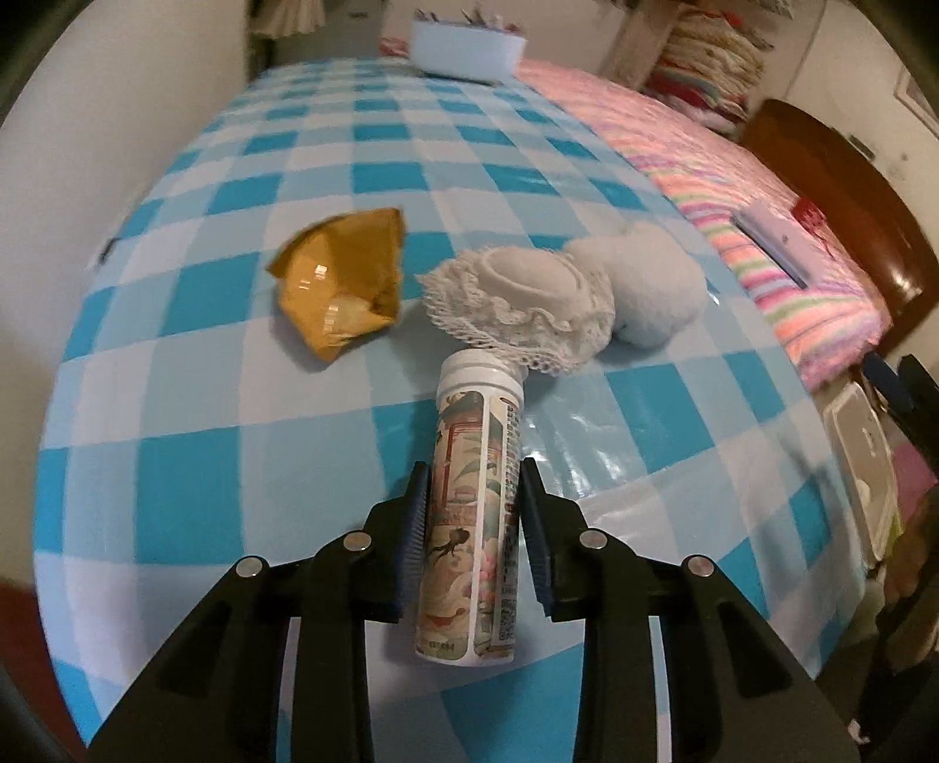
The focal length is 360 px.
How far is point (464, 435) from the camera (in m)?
0.119
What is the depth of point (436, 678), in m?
0.095
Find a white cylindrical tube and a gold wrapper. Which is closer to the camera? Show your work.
White cylindrical tube: pixel (470, 542), depth ≈ 9.5 cm
Gold wrapper: pixel (337, 271), depth ≈ 15.8 cm
Depths: 9.5 < 15.8
Answer: white cylindrical tube
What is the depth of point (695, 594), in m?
0.056
